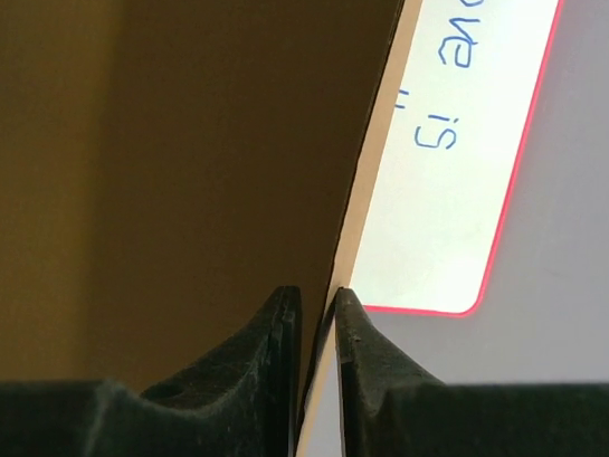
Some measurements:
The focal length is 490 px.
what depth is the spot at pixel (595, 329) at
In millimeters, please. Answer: Estimated at 499 mm.
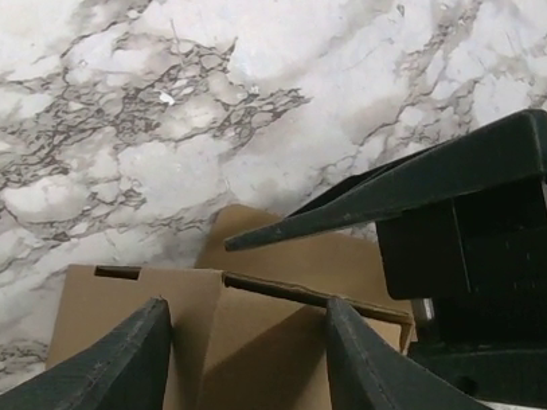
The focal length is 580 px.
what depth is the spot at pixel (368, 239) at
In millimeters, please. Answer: Estimated at 378 mm.
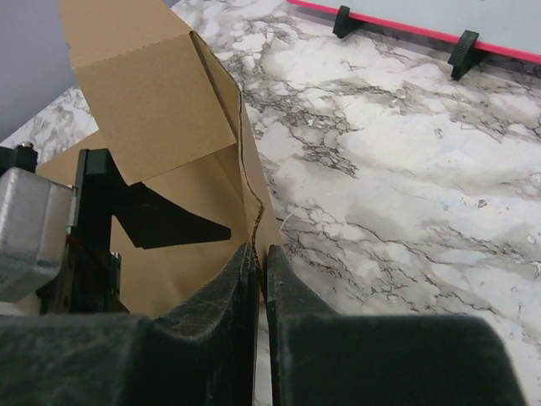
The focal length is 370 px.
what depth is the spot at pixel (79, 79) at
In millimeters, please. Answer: Estimated at 164 mm.
